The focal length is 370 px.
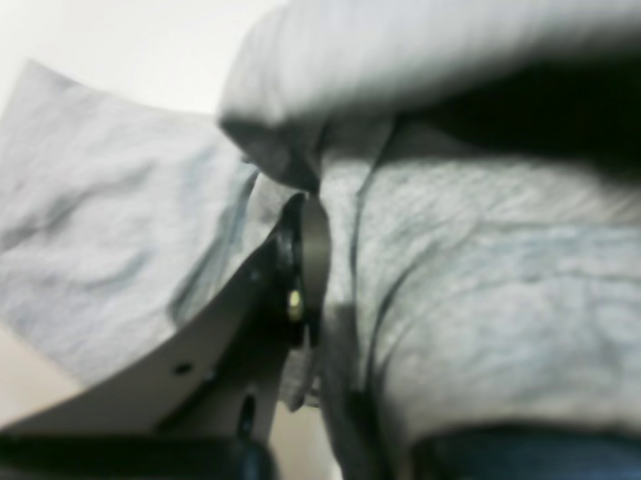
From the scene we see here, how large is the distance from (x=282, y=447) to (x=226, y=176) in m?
0.175

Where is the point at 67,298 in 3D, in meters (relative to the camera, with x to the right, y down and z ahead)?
(-0.156, 0.036, 0.246)

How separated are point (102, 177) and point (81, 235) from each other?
39 mm

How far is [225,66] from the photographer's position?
26.0 cm

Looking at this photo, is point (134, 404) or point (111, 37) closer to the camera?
point (134, 404)

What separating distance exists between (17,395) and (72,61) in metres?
0.222

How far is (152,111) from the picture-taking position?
0.844ft

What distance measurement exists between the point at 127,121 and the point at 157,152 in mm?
32

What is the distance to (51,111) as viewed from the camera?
0.264 m

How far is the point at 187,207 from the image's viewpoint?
0.241 m

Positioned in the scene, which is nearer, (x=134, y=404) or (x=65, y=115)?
(x=134, y=404)

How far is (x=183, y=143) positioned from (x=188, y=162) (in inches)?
0.55

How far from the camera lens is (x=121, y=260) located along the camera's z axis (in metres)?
0.244

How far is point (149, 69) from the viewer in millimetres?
264

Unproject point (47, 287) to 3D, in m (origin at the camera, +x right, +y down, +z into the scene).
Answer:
(-0.169, 0.029, 0.247)

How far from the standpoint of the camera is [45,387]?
24.9cm

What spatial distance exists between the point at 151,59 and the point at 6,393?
237 mm

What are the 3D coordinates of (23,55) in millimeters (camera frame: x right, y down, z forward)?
(-201, -127, 272)

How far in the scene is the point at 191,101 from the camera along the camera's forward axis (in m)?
0.259

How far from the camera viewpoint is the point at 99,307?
9.57 inches
